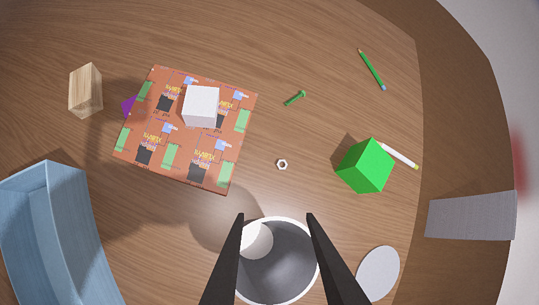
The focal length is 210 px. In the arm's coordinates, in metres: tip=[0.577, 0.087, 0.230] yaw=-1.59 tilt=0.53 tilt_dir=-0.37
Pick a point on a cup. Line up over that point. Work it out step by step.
Cup: at (275, 262)
Spot straight below the gripper: (248, 207)
Offset right in the picture ≈ 0.026 m
Offset up in the picture ≈ -0.061 m
Picture right, in the arm's axes = (cos(yaw), sin(yaw)) = (cos(-1.59), sin(-1.59)) = (-0.019, -1.000)
Picture up, in the arm's axes = (-sin(yaw), cos(yaw)) = (1.000, -0.019)
Move = offset right × picture right + offset up × picture up = 0.026 × (-0.019, -1.000) + (-0.061) × (1.000, -0.019) = (-0.061, -0.025) m
Target = tip + move = (0.577, 0.087) + (-0.061, -0.025) = (0.516, 0.062) m
Distance to move = √((-0.061)² + (-0.025)²) = 0.066 m
Lined up already (within 0.02 m)? 0.066 ≥ 0.02, so no
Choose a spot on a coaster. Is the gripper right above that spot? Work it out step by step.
Coaster: at (378, 272)
Spot straight below the gripper: (248, 207)
Offset right in the picture ≈ 0.205 m
Offset up in the picture ≈ -0.115 m
Picture right, in the arm's axes = (cos(yaw), sin(yaw)) = (cos(-1.59), sin(-1.59)) = (-0.019, -1.000)
Picture up, in the arm's axes = (-sin(yaw), cos(yaw)) = (1.000, -0.019)
Move = offset right × picture right + offset up × picture up = 0.205 × (-0.019, -1.000) + (-0.115) × (1.000, -0.019) = (-0.119, -0.203) m
Target = tip + move = (0.577, 0.087) + (-0.119, -0.203) = (0.458, -0.116) m
Distance to move = √((-0.119)² + (-0.203)²) = 0.235 m
Lined up (within 0.02 m)? 0.235 ≥ 0.02, so no
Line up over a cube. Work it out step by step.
Cube: at (365, 167)
Spot straight below the gripper: (248, 207)
Offset right in the picture ≈ 0.138 m
Offset up in the picture ≈ 0.048 m
Picture right, in the arm's axes = (cos(yaw), sin(yaw)) = (cos(-1.59), sin(-1.59)) = (-0.019, -1.000)
Picture up, in the arm's axes = (-sin(yaw), cos(yaw)) = (1.000, -0.019)
Move = offset right × picture right + offset up × picture up = 0.138 × (-0.019, -1.000) + 0.048 × (1.000, -0.019) = (0.045, -0.139) m
Target = tip + move = (0.577, 0.087) + (0.045, -0.139) = (0.622, -0.052) m
Distance to move = √(0.045² + (-0.139)²) = 0.146 m
Lined up already (within 0.02 m)? 0.146 ≥ 0.02, so no
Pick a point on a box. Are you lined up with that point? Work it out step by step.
Box: at (178, 143)
Spot straight below the gripper: (248, 207)
Offset right in the picture ≈ -0.078 m
Offset up in the picture ≈ 0.063 m
Picture right, in the arm's axes = (cos(yaw), sin(yaw)) = (cos(-1.59), sin(-1.59)) = (-0.019, -1.000)
Picture up, in the arm's axes = (-sin(yaw), cos(yaw)) = (1.000, -0.019)
Move = offset right × picture right + offset up × picture up = -0.078 × (-0.019, -1.000) + 0.063 × (1.000, -0.019) = (0.064, 0.077) m
Target = tip + move = (0.577, 0.087) + (0.064, 0.077) = (0.641, 0.164) m
Distance to move = √(0.064² + 0.077²) = 0.100 m
Lined up (within 0.02 m)? 0.100 ≥ 0.02, so no
